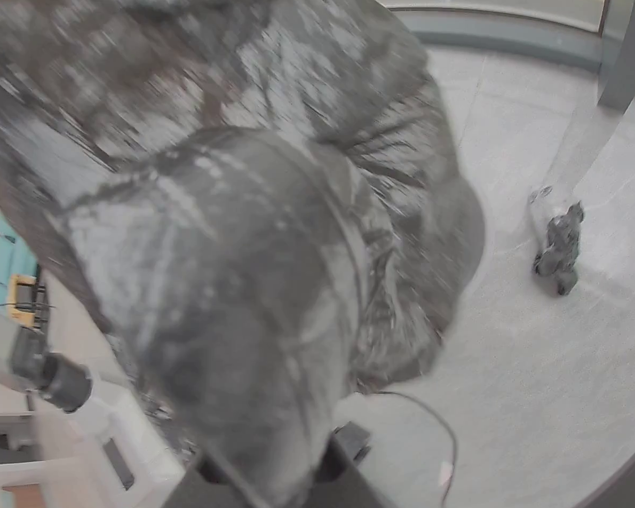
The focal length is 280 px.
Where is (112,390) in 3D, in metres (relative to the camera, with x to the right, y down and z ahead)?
(-0.317, 0.230, 0.346)

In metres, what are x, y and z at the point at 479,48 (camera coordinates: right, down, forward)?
(0.411, -0.470, 0.518)

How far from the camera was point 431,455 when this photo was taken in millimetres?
481

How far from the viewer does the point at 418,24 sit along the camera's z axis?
1.821 ft

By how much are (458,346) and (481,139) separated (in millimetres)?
414

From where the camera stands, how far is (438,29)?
1.742 feet

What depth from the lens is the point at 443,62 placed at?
56.7 cm

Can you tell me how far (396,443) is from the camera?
518 millimetres

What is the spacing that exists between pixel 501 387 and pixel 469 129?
1.664 feet

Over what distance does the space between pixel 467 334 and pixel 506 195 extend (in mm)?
273

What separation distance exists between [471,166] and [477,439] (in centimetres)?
52.8

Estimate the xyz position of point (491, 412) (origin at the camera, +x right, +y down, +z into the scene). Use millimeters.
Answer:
(331, 293, 449)

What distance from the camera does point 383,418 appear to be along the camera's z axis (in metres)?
0.54

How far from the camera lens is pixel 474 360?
48.2cm

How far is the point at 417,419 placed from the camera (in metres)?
0.51

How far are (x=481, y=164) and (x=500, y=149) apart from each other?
0.05 metres

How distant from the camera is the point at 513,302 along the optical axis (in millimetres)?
464
